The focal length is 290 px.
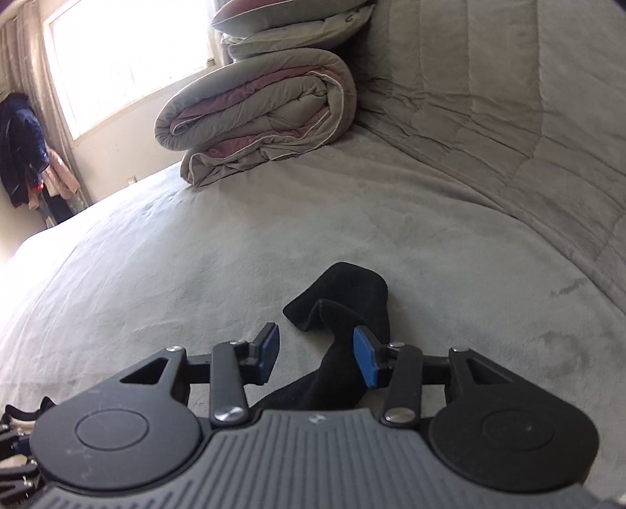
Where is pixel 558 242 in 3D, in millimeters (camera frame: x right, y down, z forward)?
(220, -16, 195)

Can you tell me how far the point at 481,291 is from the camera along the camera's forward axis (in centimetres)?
20.6

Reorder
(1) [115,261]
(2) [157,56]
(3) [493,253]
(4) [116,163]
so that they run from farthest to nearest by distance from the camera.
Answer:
(4) [116,163], (2) [157,56], (1) [115,261], (3) [493,253]

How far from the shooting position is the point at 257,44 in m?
0.525

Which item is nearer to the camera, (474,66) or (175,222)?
(474,66)

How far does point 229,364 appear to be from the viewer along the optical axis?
7.9 centimetres

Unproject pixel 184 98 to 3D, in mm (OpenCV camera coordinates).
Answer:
(-314, -389, 572)

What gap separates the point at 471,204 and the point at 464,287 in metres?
0.122

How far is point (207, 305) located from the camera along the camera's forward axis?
0.980 ft

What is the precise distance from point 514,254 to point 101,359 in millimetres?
459

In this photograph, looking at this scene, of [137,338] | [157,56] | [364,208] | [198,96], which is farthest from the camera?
[157,56]

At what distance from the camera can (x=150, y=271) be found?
40.0 cm

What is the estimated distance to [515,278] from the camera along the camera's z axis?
19.8 cm

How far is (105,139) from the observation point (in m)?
1.793

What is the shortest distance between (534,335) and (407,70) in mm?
536

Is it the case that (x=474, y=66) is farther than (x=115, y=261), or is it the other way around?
(x=115, y=261)

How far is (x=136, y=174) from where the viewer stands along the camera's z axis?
2.025 m

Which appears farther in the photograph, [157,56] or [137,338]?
[157,56]

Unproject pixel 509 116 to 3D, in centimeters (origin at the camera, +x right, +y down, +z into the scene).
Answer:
(24.7, -18.1, 27.5)

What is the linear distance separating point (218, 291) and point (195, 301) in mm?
31

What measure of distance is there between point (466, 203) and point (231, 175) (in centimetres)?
56.5

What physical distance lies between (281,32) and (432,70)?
0.377 meters

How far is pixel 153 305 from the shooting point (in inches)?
12.87
